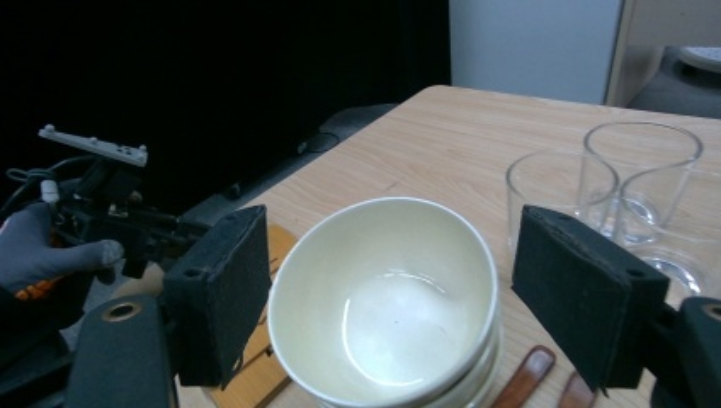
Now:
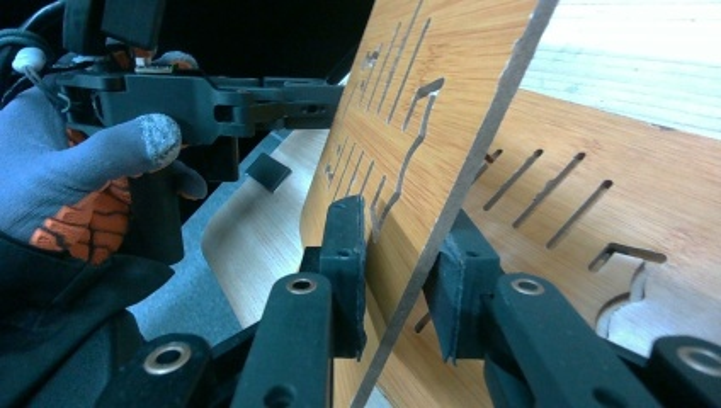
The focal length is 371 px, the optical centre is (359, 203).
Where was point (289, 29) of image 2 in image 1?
[213, 138]
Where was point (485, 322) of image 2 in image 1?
on the gripper
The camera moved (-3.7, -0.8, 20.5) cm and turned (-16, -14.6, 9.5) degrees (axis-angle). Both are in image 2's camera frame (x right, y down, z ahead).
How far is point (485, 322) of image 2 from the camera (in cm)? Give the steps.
In image 1: it moves with the camera, so can't triangulate
Estimated depth ≈ 7.3 cm
